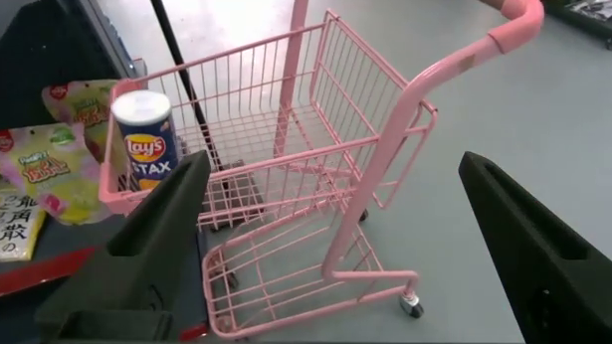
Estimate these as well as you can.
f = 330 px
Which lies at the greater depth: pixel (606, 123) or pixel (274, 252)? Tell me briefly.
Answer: Pixel (606, 123), I'd say.
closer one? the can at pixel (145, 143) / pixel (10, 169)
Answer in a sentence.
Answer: It looks like the can at pixel (145, 143) is nearer.
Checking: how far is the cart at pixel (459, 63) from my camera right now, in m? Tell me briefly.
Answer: 0.383 metres from the camera.
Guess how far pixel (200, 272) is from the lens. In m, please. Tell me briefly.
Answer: Maybe 0.999 metres.
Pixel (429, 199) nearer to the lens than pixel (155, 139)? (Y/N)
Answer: N
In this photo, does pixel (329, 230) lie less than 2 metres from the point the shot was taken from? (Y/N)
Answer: Y
